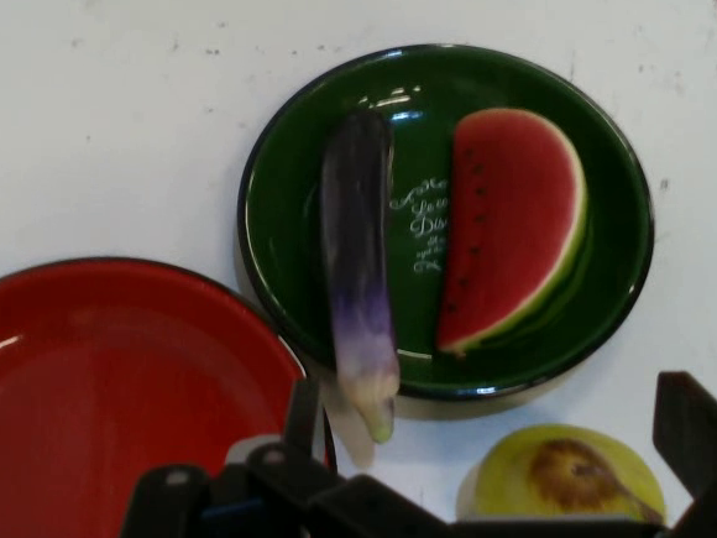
The camera sees point 408,170 at a depth of 452 mm.
The camera sees the eggplant @ 357,267 at a depth of 362 mm.
The camera sees point 668,77 at a depth of 484 mm.
The camera sees point 329,188 at a depth of 392 mm.
The camera sees point 292,71 at a depth of 493 mm.
The camera sees point 469,456 at a depth of 373 mm.
The camera sees point 19,388 at a depth of 385 mm.
